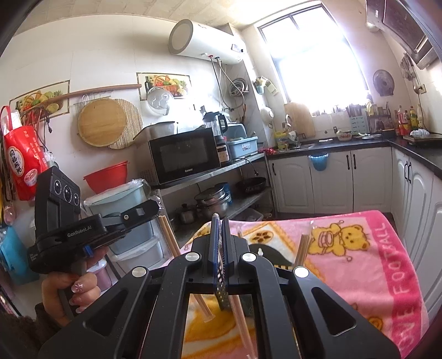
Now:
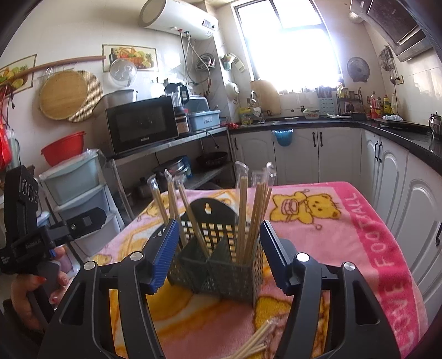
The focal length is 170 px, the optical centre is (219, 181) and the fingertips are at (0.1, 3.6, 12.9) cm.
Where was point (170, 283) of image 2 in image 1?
[220, 308]
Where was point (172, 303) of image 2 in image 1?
[222, 325]
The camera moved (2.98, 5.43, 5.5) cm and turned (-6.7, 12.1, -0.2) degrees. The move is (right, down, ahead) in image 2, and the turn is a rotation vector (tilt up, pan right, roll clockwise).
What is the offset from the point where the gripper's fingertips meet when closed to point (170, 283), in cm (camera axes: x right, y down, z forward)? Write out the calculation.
In image 1: (220, 308)
Lens distortion: too large to triangulate
Depth by eye ≈ 27.9 cm
Right of the camera ≈ -9.5 cm
Down from the camera ≈ 19.9 cm
From the fingertips = (right, down, depth) − fingertips = (-9.5, 19.9, 27.9) − (0.1, 3.6, 12.9) = (-9.6, 16.3, 15.0) cm
Between the fingers? no
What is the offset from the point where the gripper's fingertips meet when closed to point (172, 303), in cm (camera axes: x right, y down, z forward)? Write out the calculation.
In image 1: (222, 325)
Lens distortion: too large to triangulate
Depth by eye ≈ 23.9 cm
Right of the camera ≈ -8.4 cm
Down from the camera ≈ 21.9 cm
From the fingertips = (right, down, depth) − fingertips = (-8.4, 21.9, 23.9) − (0.1, 3.6, 12.9) = (-8.5, 18.3, 11.0) cm
Between the fingers? no
